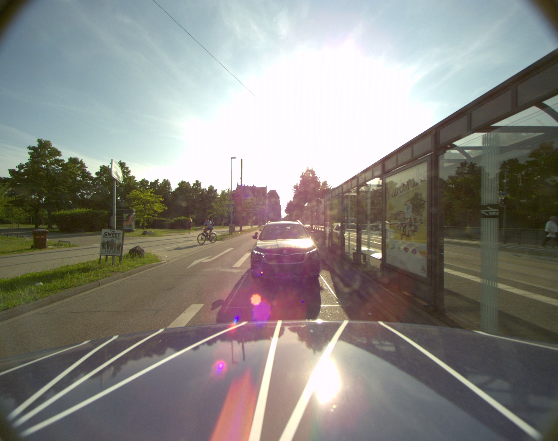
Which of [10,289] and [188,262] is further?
[188,262]

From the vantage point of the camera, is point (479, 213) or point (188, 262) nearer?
point (188, 262)

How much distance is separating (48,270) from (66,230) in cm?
2869

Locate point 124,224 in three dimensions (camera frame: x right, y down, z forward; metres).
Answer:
(-16.90, 0.20, 21.27)

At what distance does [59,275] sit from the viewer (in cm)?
552

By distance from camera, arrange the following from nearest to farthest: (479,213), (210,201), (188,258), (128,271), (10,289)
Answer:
(10,289) < (128,271) < (188,258) < (479,213) < (210,201)

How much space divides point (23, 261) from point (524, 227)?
36.6 m

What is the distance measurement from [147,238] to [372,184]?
18.0 m

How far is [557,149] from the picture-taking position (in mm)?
2745

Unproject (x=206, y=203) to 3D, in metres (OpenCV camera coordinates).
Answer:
(-21.43, -5.59, 57.03)

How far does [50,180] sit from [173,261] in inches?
1609

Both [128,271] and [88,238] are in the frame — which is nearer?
[128,271]

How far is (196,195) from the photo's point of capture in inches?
2316

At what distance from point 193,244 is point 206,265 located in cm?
664

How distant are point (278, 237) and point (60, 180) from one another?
40957 millimetres

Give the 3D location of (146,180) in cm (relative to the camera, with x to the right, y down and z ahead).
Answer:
(-3009, -939, 4417)

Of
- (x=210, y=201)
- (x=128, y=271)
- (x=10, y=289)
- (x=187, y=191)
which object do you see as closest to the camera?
(x=10, y=289)

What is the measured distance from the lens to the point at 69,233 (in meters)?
21.9

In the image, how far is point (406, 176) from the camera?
318 centimetres

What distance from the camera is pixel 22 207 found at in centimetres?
3415

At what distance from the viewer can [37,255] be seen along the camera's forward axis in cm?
839

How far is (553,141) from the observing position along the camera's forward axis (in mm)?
2599

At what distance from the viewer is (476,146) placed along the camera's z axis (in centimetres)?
209
